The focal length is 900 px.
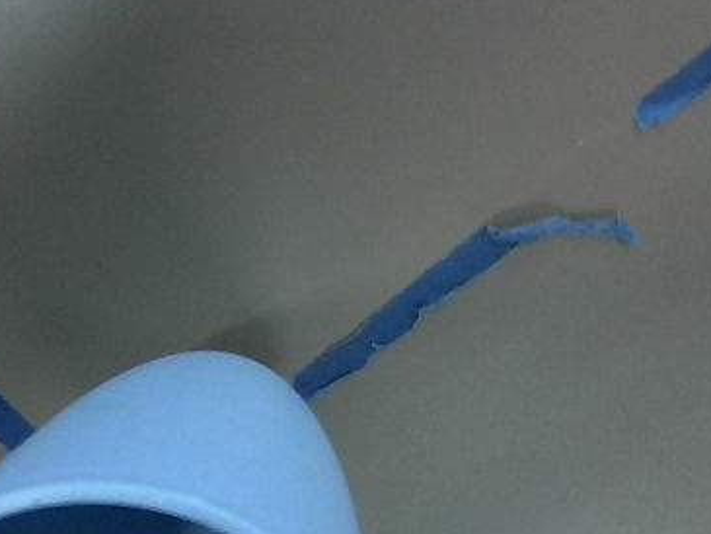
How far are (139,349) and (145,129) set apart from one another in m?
0.057

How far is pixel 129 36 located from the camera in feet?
0.706

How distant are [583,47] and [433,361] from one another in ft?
0.281

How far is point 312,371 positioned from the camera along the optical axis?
0.779 feet

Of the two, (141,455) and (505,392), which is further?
(505,392)

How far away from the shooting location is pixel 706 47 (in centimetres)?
22.7

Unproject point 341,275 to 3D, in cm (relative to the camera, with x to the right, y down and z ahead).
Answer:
(-0.4, 0.2, 23.2)

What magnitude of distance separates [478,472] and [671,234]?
8.0 cm

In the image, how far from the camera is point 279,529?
127mm

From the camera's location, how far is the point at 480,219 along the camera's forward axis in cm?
23.2

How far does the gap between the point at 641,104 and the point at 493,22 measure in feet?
0.138

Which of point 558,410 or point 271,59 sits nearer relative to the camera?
point 271,59

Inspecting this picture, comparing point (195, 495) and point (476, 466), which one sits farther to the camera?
point (476, 466)

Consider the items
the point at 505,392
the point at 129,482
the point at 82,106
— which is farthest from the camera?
the point at 505,392

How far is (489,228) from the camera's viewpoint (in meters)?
0.232

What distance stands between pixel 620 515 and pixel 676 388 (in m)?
0.039

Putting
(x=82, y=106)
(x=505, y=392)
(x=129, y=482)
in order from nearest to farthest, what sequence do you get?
1. (x=129, y=482)
2. (x=82, y=106)
3. (x=505, y=392)

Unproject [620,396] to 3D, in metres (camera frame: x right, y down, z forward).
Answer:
(0.071, 0.035, 0.246)

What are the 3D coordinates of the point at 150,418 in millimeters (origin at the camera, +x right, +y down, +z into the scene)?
(-36, 26, 154)

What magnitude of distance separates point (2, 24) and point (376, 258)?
106mm

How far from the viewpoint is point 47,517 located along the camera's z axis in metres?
0.182

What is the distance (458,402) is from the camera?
0.798ft

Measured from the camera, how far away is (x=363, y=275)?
0.233 meters
